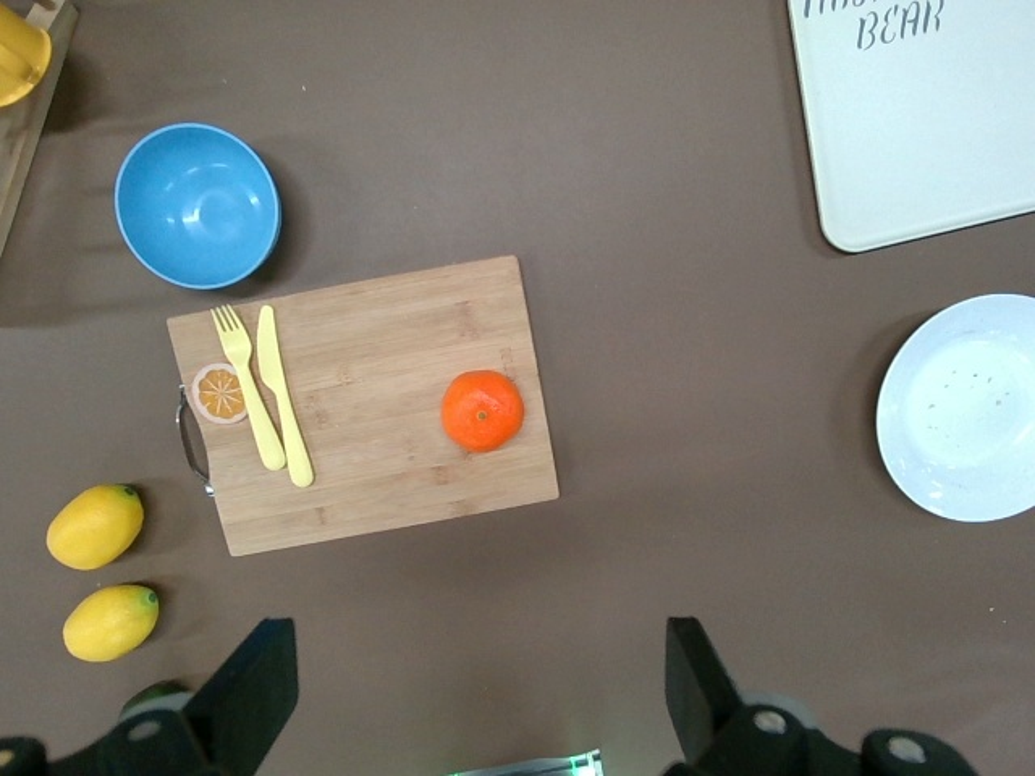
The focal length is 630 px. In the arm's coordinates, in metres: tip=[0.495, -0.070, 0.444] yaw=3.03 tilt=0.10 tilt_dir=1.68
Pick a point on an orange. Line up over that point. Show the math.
Orange: at (482, 408)
Going straight down, the gripper lands at: (500, 381)
Error right in the image ≈ -0.016 m
Error up in the image ≈ -0.020 m
Image right, in the arm's axes = (cos(yaw), sin(yaw)) = (cos(3.03), sin(3.03)) = (-0.994, 0.111)
Image up, in the arm's axes = (-sin(yaw), cos(yaw)) = (-0.111, -0.994)
Move = error right × image right + error up × image up = -0.016 × (-0.994, 0.111) + (-0.020) × (-0.111, -0.994) = (0.018, 0.018) m
New position = tip + move = (0.495, -0.070) + (0.018, 0.018) = (0.513, -0.052) m
Distance to move = √(0.018² + 0.018²) = 0.025 m
Lined up already (within 0.02 m)? 0.025 ≥ 0.02, so no
